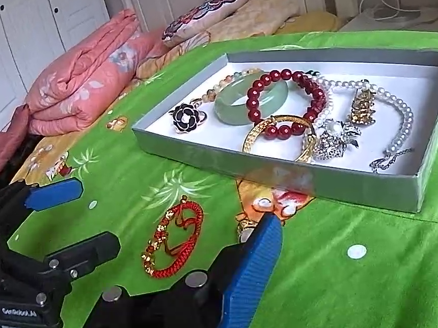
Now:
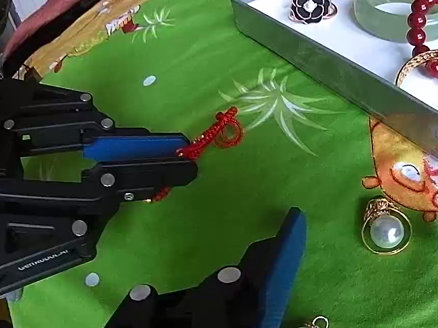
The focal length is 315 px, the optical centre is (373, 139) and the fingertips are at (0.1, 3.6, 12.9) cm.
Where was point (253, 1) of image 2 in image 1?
[148, 127]
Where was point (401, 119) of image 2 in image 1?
[255, 172]
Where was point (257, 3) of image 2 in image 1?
[151, 127]
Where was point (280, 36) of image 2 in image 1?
[171, 147]
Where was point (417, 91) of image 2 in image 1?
[262, 151]
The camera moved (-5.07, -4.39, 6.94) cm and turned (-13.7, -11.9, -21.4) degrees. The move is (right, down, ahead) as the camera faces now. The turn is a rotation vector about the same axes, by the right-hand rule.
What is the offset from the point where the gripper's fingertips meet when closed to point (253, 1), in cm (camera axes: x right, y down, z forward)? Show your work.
Match in image 1: (148, 127)
Lens distortion: too large to triangulate
Estimated depth ≈ 22.5 cm
Right of the camera ≈ -9.7 cm
Down from the camera ≈ -11.2 cm
From the fingertips = (right, down, depth) - fingertips = (-9.7, -11.2, 22.5) - (0.1, 3.6, 12.9) = (-9.8, -14.8, 9.6) cm
Between the fingers? no
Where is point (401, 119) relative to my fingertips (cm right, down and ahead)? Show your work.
Match in image 1: (255, 172)
Lens distortion: too large to triangulate
Estimated depth ≈ 15.2 cm
Right of the camera = (x - centre x) × depth / focal length = (401 - 373) × 15.2 / 315 = 1.4 cm
Down from the camera = (y - centre y) × depth / focal length = (119 - 139) × 15.2 / 315 = -1.0 cm
From the fingertips = (right, down, depth) - fingertips = (1.4, -1.0, 15.2) - (0.1, 3.6, 12.9) = (1.3, -4.6, 2.3) cm
Between the fingers? no
